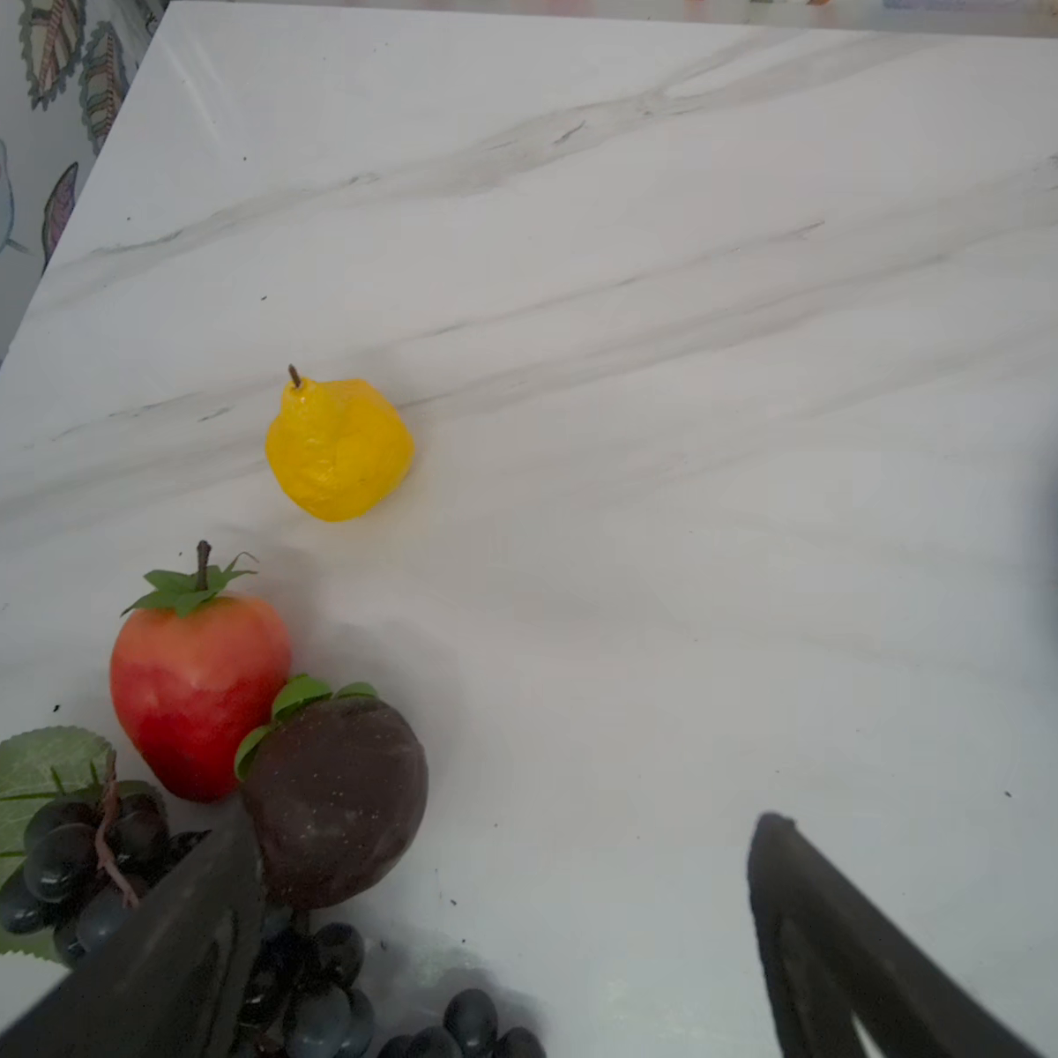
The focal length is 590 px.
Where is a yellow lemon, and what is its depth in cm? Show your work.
Pixel: (339, 449)
Opposite edges: (270, 425), (408, 473)
Size in the image = sqrt((408 - 270)^2 + (473 - 425)^2) = 146 px
True size ≈ 5.4 cm
Depth = focal length * true size / size in the image = 590 * 5.4 / 146 = 21.8 cm
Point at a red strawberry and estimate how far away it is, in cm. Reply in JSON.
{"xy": [199, 696], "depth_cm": 19.5}
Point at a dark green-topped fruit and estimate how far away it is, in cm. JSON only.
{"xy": [336, 806], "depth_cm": 17.7}
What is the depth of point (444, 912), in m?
0.211
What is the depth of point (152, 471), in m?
0.273
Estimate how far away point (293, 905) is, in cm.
18.1
